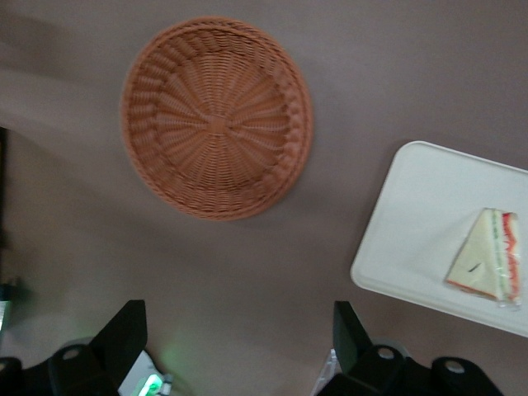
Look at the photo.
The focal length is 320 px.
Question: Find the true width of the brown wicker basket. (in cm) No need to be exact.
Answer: 29 centimeters

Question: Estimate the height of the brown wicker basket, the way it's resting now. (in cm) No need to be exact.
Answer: 6 centimeters

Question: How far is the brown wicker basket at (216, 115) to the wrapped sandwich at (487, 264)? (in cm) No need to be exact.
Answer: 50 centimeters

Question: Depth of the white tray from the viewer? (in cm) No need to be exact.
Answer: 51 centimeters

